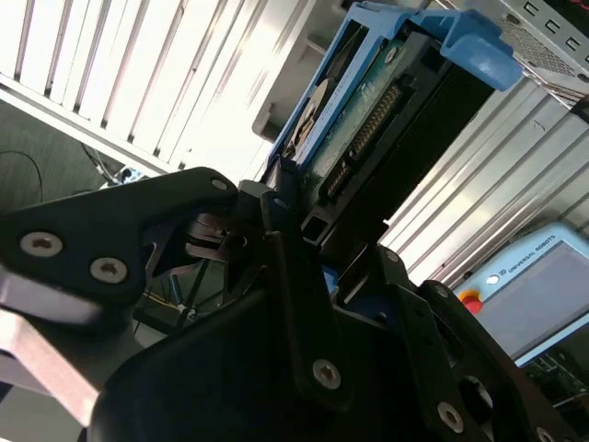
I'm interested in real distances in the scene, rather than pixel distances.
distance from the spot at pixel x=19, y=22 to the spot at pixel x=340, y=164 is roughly 21.0 inches
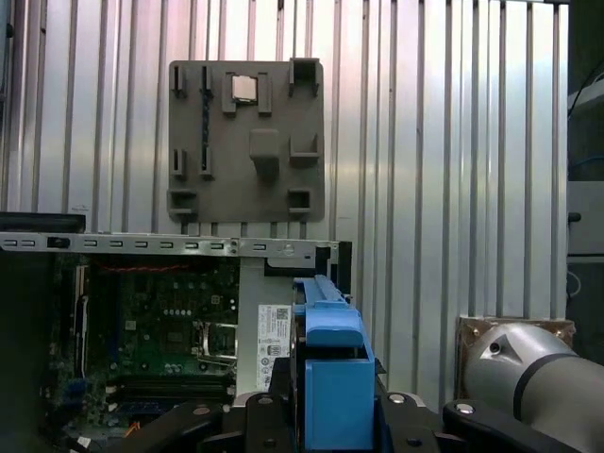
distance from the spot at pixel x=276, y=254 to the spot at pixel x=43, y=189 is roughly 14.4 inches
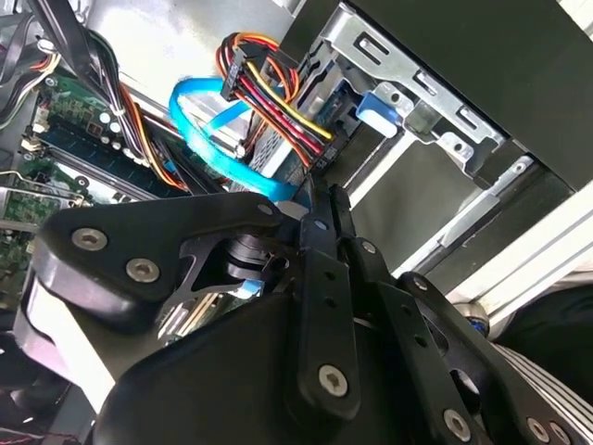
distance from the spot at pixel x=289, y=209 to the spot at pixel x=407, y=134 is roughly 2.5 inches
